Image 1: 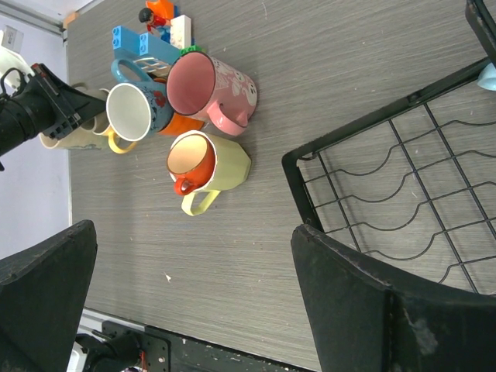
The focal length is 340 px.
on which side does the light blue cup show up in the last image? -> Left.
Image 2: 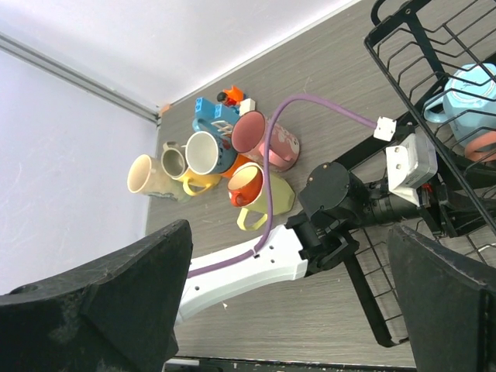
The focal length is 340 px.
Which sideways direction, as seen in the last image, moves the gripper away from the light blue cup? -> Left.
